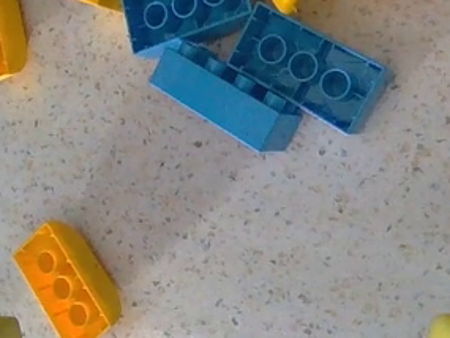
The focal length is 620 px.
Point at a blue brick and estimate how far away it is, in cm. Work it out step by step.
Pixel: (228, 98)
Endpoints: (161, 56), (290, 138)
Span in pixels = sqrt((290 - 161)**2 + (138 - 56)**2) = 153 px
Physical span ~ 6.9 cm
Depth = focal length * physical span / span in pixels = 620 * 6.9 / 153 = 28.0 cm
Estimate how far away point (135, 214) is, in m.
0.323
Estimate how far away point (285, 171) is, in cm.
28.8
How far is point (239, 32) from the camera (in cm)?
29.7
